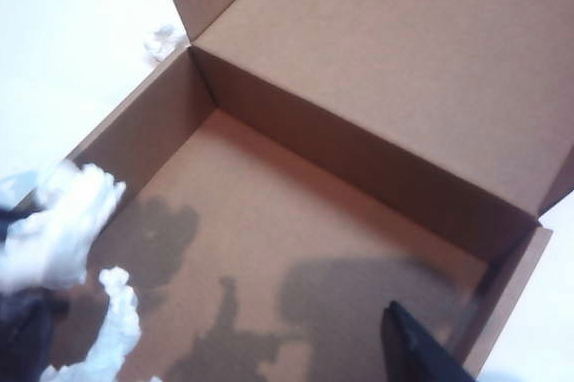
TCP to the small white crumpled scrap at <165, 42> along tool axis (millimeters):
264
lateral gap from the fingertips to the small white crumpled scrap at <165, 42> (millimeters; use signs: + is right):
-67
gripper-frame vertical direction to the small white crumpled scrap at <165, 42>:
down
